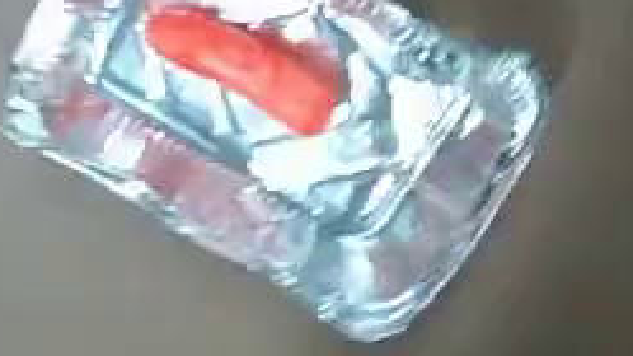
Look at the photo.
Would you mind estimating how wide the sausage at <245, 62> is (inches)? 1.3 in
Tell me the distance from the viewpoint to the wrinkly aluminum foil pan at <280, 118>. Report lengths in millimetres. 462 mm
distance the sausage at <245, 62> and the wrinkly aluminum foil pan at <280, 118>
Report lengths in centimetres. 3.2 cm
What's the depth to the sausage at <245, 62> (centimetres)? 45.3 cm
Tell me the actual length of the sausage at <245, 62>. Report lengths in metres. 0.092 m
